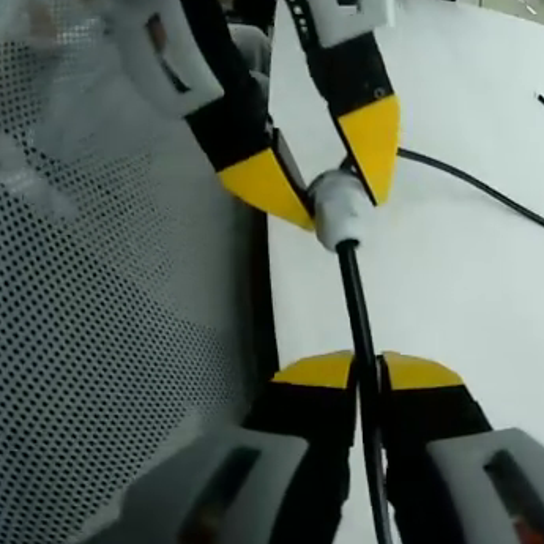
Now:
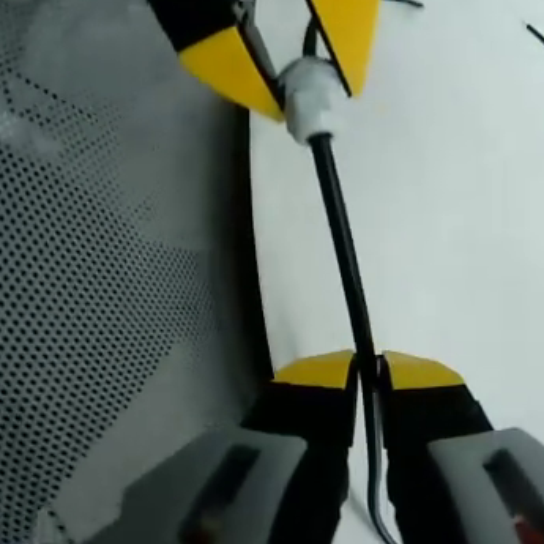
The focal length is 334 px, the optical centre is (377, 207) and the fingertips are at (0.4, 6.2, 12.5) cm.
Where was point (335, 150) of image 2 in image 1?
[358, 255]
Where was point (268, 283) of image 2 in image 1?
[283, 335]
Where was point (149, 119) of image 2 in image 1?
[161, 183]
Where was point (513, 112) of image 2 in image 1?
[519, 189]
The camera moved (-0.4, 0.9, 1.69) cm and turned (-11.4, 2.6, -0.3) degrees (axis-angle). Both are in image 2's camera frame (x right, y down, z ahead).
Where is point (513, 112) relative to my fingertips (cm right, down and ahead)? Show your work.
Match in image 1: (519, 189)
Lens distortion: too large to triangulate
Depth ≈ 27.4 cm
Right of the camera ≈ 12.2 cm
Down from the camera ≈ -8.5 cm
From the fingertips = (right, down, depth) − fingertips = (12.2, -8.5, 27.4) − (0.4, 6.2, 12.5) = (11.8, -14.7, 14.9) cm
Would the fingertips close on that exact spot? no
